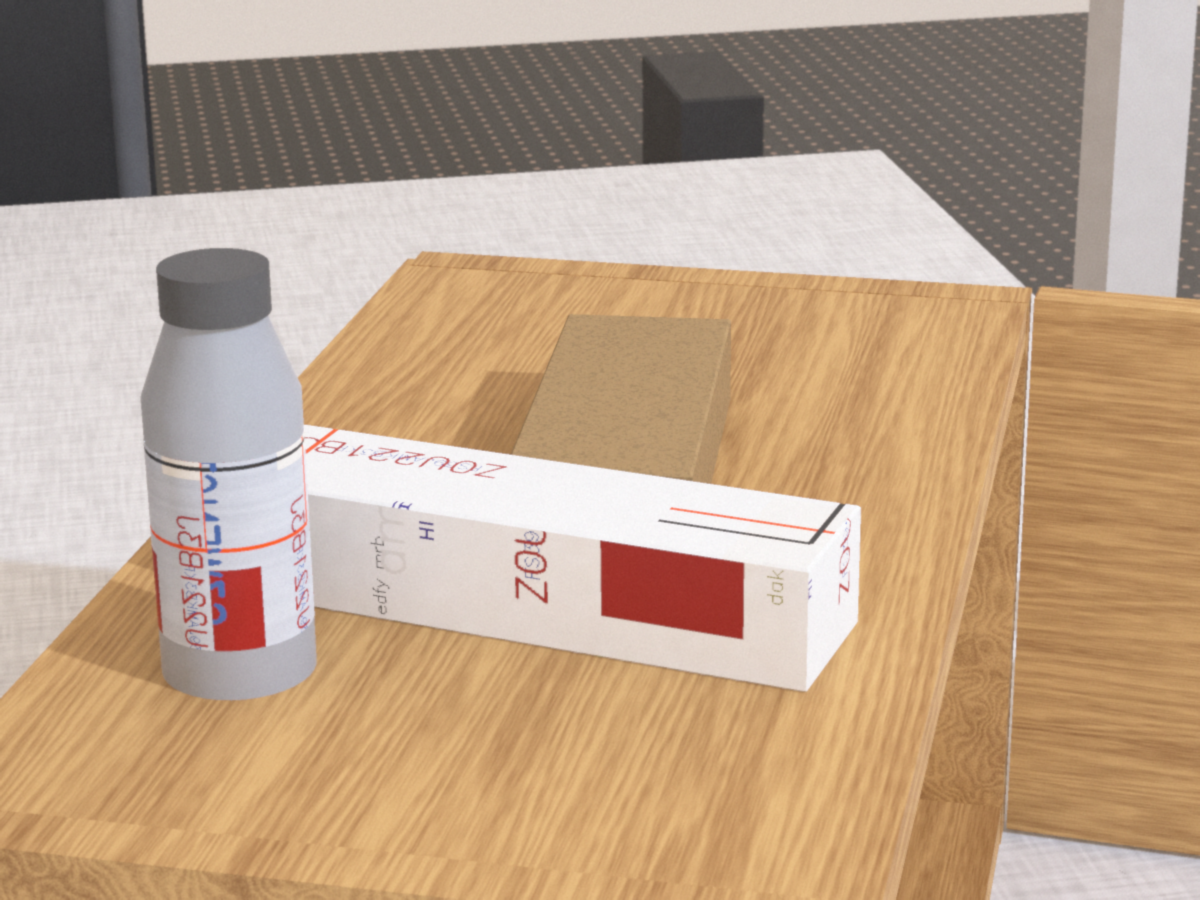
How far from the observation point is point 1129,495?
1078mm

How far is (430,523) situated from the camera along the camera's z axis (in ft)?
2.551

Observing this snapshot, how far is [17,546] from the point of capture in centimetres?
143.7

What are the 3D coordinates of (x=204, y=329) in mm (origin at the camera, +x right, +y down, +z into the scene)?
(-104, -32, 717)

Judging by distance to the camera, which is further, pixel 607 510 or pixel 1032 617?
pixel 1032 617

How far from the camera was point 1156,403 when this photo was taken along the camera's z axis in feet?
3.481

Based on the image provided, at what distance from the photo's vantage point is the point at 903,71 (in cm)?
509.8

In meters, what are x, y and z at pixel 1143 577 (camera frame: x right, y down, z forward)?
(0.217, 0.051, 1.089)

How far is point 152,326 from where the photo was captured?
1759 millimetres

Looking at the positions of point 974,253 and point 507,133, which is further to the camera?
point 507,133

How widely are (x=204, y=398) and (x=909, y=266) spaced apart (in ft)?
3.889

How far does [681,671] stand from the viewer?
76.4 cm

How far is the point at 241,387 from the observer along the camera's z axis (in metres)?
0.721

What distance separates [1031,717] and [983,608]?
2.22 inches

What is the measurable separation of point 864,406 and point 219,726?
1.000ft

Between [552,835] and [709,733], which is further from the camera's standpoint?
[709,733]

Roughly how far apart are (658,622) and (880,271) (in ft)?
3.653

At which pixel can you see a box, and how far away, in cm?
[582,557], 76.2 cm
